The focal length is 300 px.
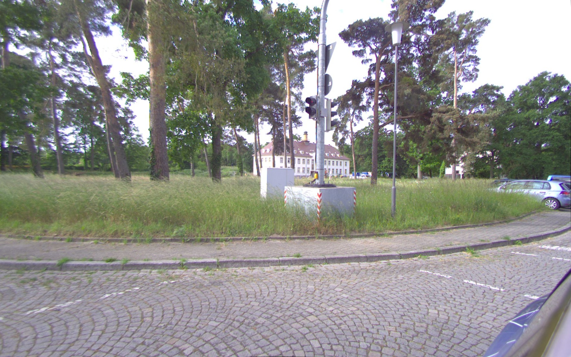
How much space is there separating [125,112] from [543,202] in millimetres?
47266

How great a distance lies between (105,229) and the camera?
21.0ft

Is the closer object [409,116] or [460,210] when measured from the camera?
[460,210]

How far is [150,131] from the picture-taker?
36.5 feet

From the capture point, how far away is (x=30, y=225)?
6.63 meters

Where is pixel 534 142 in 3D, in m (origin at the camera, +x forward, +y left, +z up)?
(70.30, -60.12, 7.45)

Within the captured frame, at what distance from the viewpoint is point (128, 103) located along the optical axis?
750 inches

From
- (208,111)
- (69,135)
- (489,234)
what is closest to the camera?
(489,234)

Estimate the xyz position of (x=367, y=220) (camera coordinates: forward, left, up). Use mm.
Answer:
(7653, -2229, -1123)

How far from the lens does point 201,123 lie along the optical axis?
17884 millimetres

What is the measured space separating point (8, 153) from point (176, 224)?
276 feet

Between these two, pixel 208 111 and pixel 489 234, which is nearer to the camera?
pixel 489 234

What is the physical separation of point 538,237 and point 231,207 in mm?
7906

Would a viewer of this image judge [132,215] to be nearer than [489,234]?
Yes

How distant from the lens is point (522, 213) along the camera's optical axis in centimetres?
1066

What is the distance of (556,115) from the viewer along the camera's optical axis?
6591cm

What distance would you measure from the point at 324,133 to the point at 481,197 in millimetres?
6467

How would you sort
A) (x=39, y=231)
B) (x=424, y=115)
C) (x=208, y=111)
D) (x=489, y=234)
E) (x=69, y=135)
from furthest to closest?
(x=69, y=135) > (x=424, y=115) > (x=208, y=111) > (x=489, y=234) > (x=39, y=231)

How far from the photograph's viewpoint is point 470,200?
976 cm

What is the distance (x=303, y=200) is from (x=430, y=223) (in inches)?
144

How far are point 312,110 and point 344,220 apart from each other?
2.91m

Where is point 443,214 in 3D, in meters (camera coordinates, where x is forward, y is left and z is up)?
(8.73, -4.78, -1.11)

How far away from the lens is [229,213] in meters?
7.53
